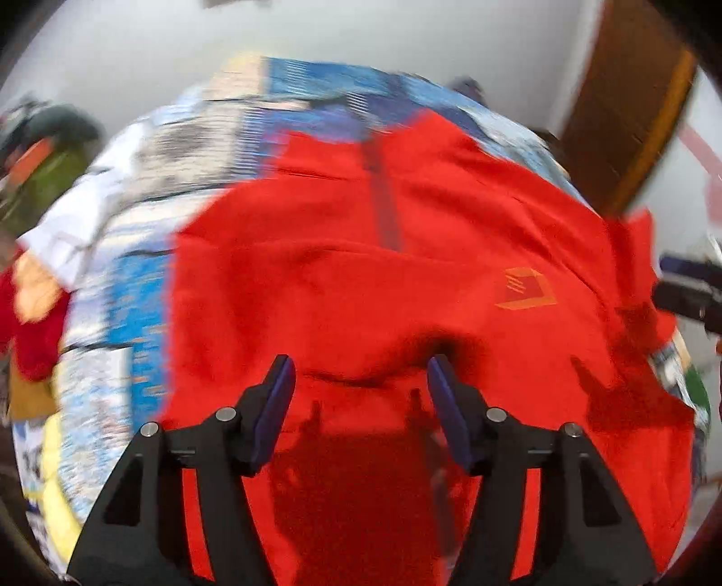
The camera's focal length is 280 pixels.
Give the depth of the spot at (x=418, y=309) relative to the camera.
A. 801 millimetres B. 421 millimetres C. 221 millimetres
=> C.
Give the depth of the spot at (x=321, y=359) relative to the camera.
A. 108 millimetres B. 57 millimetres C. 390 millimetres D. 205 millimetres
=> D.
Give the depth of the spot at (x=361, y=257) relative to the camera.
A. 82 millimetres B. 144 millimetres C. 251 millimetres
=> C.
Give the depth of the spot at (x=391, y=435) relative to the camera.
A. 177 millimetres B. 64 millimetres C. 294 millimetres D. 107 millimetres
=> A.
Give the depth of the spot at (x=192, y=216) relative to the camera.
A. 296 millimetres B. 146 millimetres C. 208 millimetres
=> A.
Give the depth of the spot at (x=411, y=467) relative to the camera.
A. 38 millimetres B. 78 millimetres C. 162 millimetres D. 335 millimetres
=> C.
